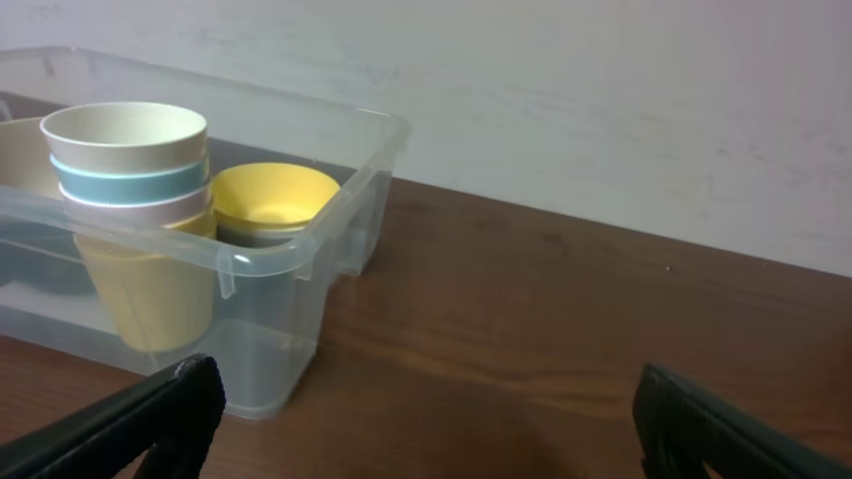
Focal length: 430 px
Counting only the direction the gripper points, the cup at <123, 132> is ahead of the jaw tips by 18.4 cm.
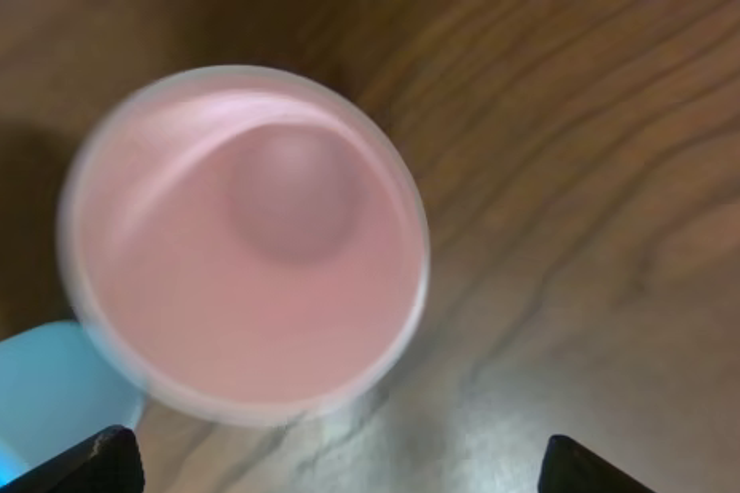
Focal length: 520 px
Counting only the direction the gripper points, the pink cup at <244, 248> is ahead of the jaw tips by 10.1 cm.
